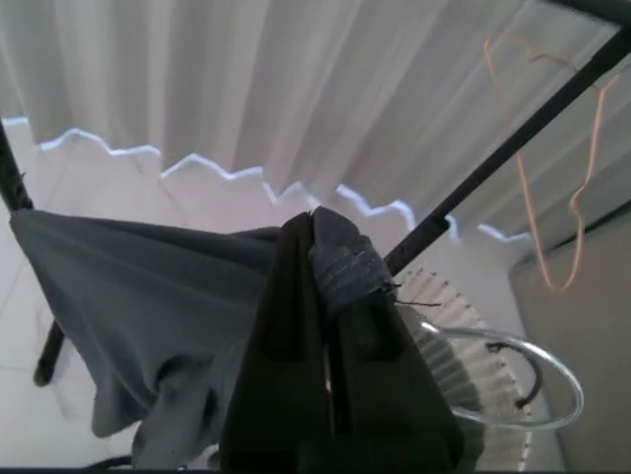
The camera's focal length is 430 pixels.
Input: depth of the point at 126,104
Answer in a sentence.
Output: I'd say 127 cm.
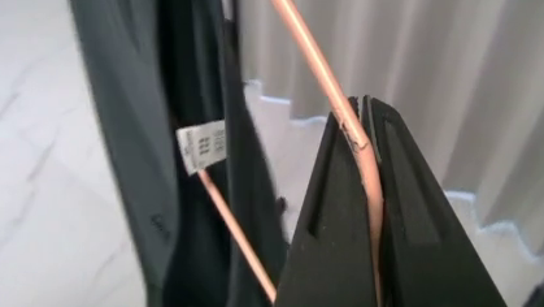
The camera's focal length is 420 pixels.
Input: depth of the point at 117,219
Answer in a sentence.
Output: I'd say 137 cm.
